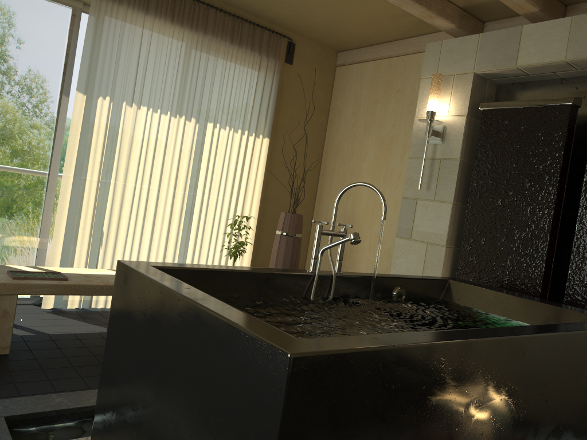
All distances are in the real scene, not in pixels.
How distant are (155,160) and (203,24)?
1.21m

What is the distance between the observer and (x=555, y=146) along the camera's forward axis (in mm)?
3071

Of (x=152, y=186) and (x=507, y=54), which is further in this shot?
(x=152, y=186)

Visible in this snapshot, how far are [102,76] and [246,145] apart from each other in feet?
4.43

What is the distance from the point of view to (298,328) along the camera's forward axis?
1.75 m

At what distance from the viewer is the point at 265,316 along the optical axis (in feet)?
6.05

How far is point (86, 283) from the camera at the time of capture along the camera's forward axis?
300 centimetres

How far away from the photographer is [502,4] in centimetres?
356

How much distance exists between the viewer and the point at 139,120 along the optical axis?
4.00m

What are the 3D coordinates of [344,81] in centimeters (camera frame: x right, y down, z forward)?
(51, -131, 509)

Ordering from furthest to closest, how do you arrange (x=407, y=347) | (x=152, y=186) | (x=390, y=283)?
(x=152, y=186) → (x=390, y=283) → (x=407, y=347)

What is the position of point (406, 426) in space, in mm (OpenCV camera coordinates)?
(293, 555, 1317)

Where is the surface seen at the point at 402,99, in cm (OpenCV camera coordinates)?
(96, -99, 446)

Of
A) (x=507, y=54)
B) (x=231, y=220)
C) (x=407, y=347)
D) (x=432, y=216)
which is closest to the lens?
(x=407, y=347)

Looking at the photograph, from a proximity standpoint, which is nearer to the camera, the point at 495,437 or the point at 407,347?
the point at 407,347

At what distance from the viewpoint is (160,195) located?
13.6 ft

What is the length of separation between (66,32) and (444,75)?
2827 mm

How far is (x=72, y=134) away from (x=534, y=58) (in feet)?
10.5

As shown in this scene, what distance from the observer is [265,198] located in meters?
4.85

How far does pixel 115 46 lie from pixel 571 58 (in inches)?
123

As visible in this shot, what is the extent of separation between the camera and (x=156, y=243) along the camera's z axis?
13.8ft

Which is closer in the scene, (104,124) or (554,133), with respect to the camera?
(554,133)

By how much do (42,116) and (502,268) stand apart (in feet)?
11.2
